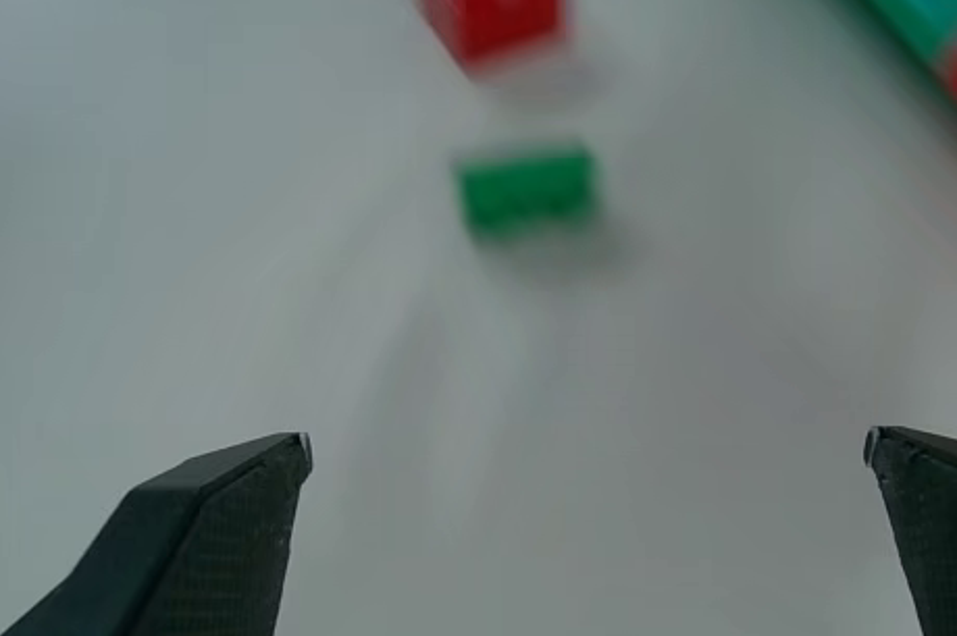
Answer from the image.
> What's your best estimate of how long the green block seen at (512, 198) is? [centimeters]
3.2 centimeters
